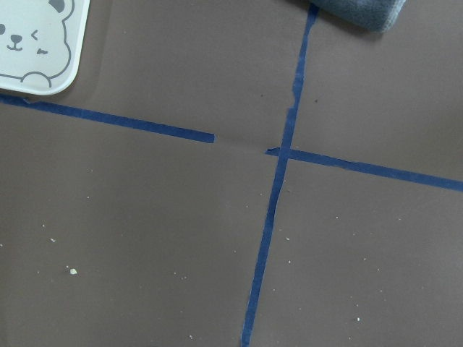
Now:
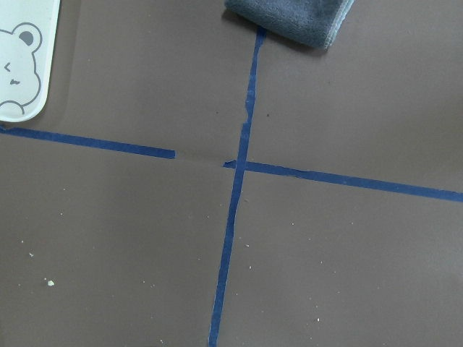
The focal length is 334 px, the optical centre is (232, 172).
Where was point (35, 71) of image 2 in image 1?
[65, 41]
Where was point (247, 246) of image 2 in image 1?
[287, 239]
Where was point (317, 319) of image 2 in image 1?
[357, 319]
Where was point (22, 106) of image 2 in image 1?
[49, 78]
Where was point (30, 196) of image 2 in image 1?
[54, 177]
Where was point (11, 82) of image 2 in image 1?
[38, 51]
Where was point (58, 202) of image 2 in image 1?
[85, 184]
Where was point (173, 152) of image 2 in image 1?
[212, 135]
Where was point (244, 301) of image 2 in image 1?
[282, 297]
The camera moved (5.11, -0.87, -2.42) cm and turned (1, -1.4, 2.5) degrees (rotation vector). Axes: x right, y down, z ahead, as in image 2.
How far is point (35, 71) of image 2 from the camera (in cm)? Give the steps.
Same point in image 1: (65, 41)
Lens distortion: small
With the camera's turn undone = (65, 41) rotated by (-1, 1.4, -2.5) degrees = (71, 56)
Parallax in x = 71 - 35 = 36 px
Pixels from centre = 71 - 232 = -161 px
Depth = (focal length · move right - pixels from centre · move ahead) / parallax = (334 · 5.11 - (-161) · (-2.42)) / 36 = (1706.74 - 389.62) / 36 = 1317.12 / 36 = 36.6 cm
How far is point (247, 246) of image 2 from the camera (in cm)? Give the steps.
Same point in image 1: (287, 239)
Lens distortion: small
With the camera's turn undone = (287, 239) rotated by (-1, 1.4, -2.5) degrees = (299, 243)
Parallax in x = 299 - 247 = 52 px
Pixels from centre = 299 - 232 = 67 px
Depth = (focal length · move right - pixels from centre · move ahead) / parallax = (334 · 5.11 - 67 · (-2.42)) / 52 = (1706.74 - (-162.14)) / 52 = 1868.88 / 52 = 35.9 cm
